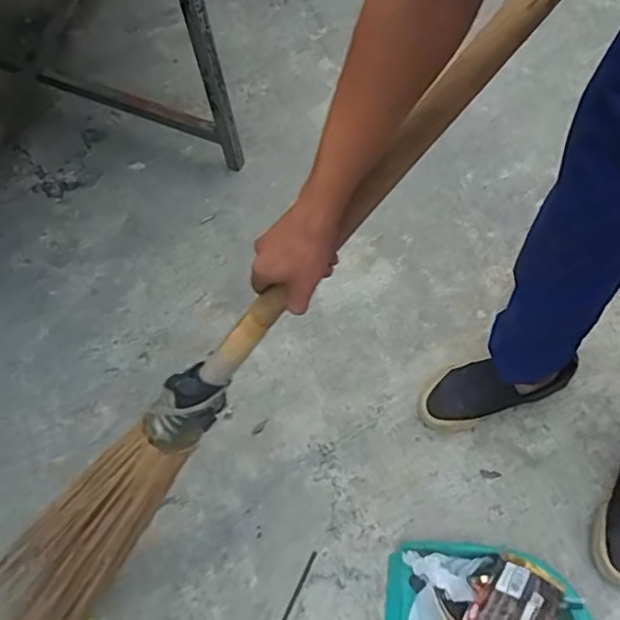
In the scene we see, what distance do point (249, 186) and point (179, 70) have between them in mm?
433

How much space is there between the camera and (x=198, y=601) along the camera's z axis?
93.7 centimetres

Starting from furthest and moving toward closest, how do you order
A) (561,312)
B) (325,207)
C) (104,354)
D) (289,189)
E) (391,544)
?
(289,189) > (104,354) > (391,544) > (561,312) > (325,207)

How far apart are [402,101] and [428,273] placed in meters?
0.745

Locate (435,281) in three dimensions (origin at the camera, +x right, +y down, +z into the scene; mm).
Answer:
(247, -58, 1128)

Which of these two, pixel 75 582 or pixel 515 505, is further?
pixel 515 505

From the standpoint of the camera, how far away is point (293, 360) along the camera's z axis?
1083mm

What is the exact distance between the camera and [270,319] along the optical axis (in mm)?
602

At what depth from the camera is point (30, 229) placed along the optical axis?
128.4 centimetres

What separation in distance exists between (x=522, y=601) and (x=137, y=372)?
72.9 centimetres

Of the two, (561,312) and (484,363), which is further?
(484,363)

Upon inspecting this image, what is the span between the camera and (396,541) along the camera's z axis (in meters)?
0.940

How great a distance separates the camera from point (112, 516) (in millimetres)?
691

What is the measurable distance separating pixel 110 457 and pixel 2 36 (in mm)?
1378

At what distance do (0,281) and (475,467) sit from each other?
3.281 ft

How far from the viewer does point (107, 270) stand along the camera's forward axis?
1.218 metres

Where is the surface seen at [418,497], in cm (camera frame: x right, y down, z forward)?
(17.8, 29.8, 96.7)

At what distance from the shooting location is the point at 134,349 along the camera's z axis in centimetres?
113.3

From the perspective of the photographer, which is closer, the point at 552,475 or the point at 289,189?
the point at 552,475

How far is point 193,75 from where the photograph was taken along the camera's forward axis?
143.2cm

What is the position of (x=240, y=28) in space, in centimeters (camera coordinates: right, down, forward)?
(-18.5, -75.1, 149.3)

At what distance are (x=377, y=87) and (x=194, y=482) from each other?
2.605ft

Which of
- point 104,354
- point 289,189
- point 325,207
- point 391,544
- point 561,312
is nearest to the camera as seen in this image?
point 325,207
